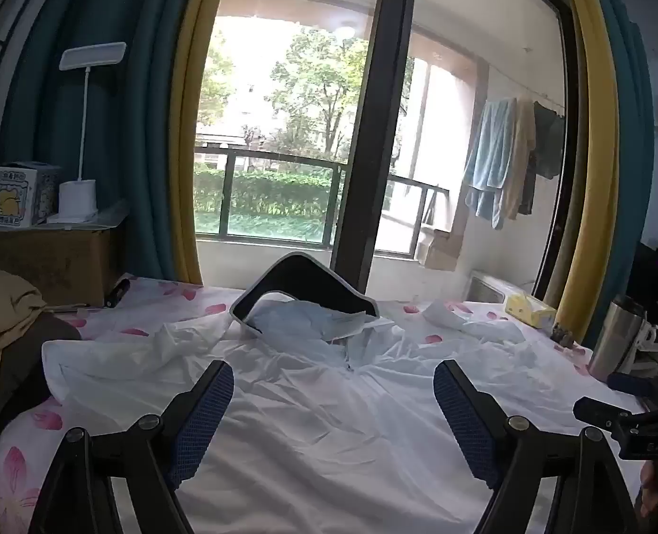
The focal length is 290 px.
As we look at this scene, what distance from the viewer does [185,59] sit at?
0.351m

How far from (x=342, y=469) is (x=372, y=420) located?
7.5cm

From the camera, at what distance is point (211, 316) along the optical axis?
0.435 meters

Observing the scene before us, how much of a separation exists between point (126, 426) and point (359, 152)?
612mm

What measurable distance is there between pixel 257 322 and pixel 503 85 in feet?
6.778

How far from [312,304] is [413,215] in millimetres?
1999

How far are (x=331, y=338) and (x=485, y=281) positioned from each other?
7.101ft

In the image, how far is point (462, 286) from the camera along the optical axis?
7.771 feet

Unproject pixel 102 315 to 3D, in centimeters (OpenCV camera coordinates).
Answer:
(-35.8, 7.0, 35.4)

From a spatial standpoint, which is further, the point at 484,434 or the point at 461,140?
the point at 461,140

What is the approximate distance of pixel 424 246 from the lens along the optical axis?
2246 millimetres

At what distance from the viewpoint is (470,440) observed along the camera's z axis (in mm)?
72

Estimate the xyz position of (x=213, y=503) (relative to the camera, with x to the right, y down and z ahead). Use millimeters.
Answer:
(-88, 173, 149)

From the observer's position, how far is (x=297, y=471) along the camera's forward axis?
0.645 ft

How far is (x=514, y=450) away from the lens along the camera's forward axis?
0.055 meters

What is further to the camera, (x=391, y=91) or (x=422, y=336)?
(x=391, y=91)

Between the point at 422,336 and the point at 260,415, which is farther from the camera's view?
the point at 422,336

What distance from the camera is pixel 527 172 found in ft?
4.169

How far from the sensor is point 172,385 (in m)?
0.268

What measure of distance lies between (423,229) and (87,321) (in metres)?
2.294

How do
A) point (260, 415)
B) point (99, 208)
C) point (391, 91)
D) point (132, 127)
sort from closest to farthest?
point (260, 415)
point (132, 127)
point (99, 208)
point (391, 91)

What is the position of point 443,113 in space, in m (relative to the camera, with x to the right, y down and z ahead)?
(0.884, -1.225, 1.947)

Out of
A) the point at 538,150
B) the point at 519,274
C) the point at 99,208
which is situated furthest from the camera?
the point at 519,274
